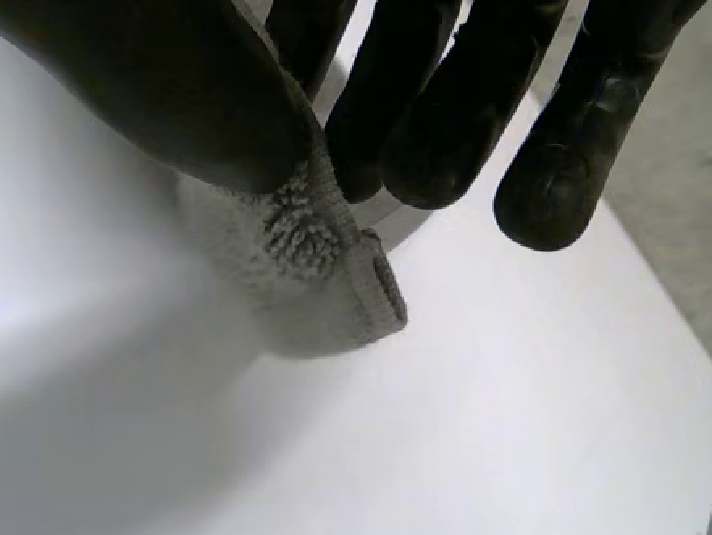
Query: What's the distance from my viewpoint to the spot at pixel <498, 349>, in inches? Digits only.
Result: 17.6
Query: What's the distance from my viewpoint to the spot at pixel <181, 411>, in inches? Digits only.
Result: 10.7
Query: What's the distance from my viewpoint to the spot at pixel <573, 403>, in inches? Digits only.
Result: 18.9
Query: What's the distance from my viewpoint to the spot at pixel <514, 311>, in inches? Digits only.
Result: 19.1
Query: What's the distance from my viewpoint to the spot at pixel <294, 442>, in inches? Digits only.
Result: 12.0
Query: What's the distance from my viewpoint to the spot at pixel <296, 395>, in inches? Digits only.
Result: 12.4
